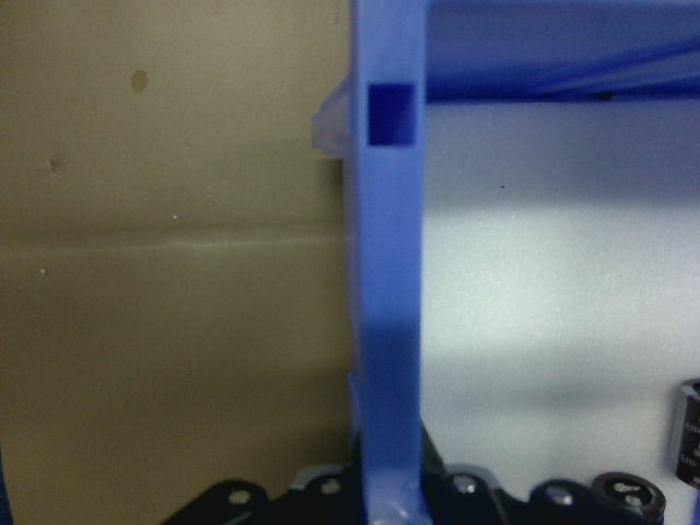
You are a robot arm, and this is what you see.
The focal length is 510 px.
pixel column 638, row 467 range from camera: 23cm
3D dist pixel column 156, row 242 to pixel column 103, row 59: 8cm
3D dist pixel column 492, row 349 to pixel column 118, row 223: 17cm
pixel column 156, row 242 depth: 22cm
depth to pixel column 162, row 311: 22cm
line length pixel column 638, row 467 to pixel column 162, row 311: 22cm
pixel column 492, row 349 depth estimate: 21cm
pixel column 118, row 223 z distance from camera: 21cm
